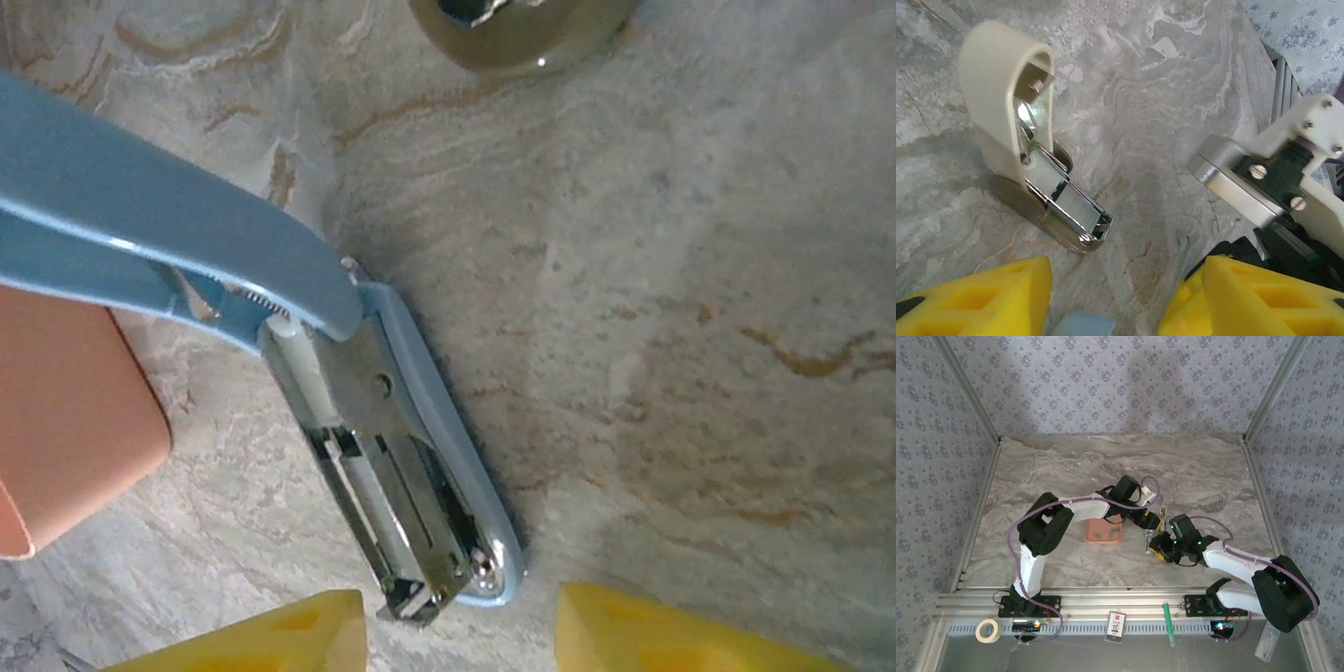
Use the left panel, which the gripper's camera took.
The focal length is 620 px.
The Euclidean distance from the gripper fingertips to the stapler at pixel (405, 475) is 0.02 meters.
